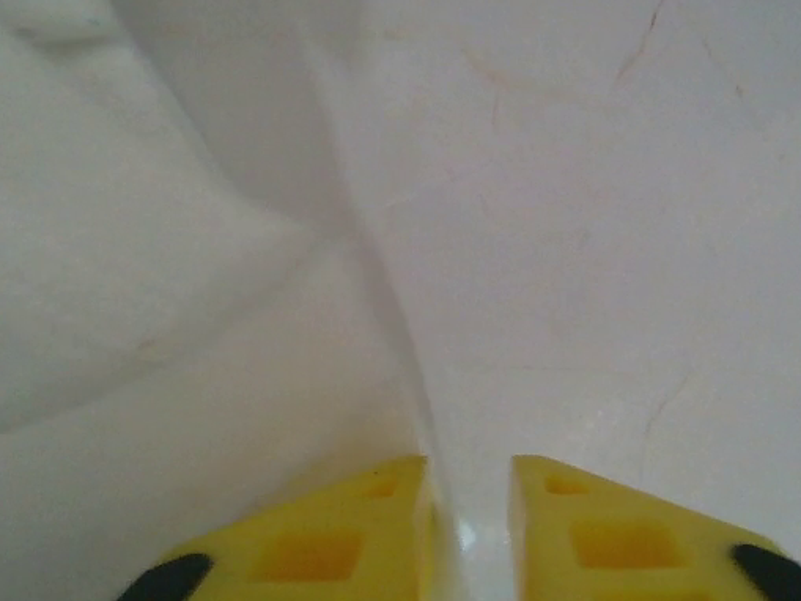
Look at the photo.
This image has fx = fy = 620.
Operator: What up/down adjustment of the end effector, in its own frame, centers it on the t-shirt at (115, 195)?
Robot: up: 1.4 in
Operator: By how much, and which way, is the t-shirt at (115, 195) off to the side of the gripper?
Robot: left: 2.4 in
Operator: How far does the TCP still need to travel forward to reach the level of the t-shirt at (115, 195)?
Robot: about 1.2 in
